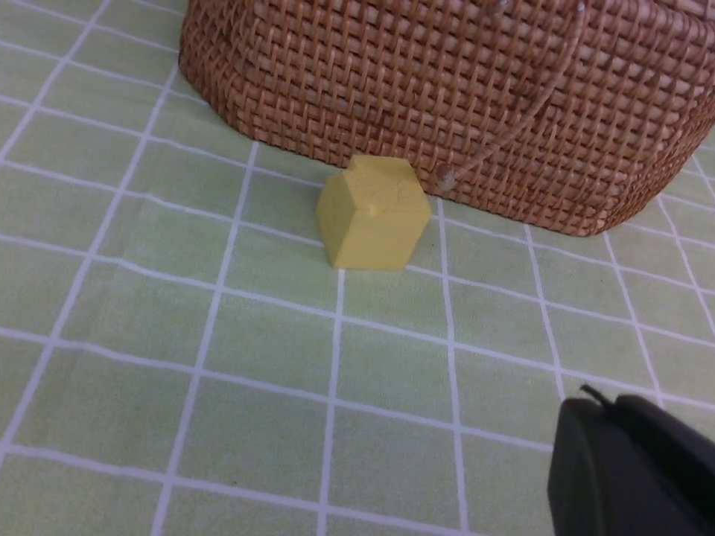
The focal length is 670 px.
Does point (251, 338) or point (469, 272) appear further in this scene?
point (469, 272)

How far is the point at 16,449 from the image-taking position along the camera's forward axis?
7.31 inches

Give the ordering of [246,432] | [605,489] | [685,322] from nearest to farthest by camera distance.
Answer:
[605,489], [246,432], [685,322]

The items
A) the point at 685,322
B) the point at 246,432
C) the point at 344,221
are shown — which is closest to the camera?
the point at 246,432

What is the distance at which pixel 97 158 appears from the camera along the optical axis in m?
0.28

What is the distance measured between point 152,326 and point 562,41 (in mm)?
188

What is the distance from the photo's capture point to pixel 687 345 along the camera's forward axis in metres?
0.33

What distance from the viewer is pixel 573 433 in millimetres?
106

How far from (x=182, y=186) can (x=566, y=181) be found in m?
0.17

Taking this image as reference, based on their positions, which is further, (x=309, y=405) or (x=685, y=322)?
(x=685, y=322)

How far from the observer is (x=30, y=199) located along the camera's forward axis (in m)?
0.25

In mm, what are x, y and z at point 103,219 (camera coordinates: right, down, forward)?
(-98, -19, 258)

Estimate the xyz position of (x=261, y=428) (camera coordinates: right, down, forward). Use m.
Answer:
(-0.031, 0.052, 0.217)

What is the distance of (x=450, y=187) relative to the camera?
32.0cm

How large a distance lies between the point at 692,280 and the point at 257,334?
0.851ft

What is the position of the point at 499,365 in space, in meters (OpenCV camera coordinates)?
(0.058, 0.040, 0.277)

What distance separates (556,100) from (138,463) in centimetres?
21.3

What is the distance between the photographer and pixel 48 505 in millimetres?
178

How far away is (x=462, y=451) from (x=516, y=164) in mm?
138

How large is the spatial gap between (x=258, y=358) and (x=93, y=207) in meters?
0.09

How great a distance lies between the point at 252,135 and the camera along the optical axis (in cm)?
32.3

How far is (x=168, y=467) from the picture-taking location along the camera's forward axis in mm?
197
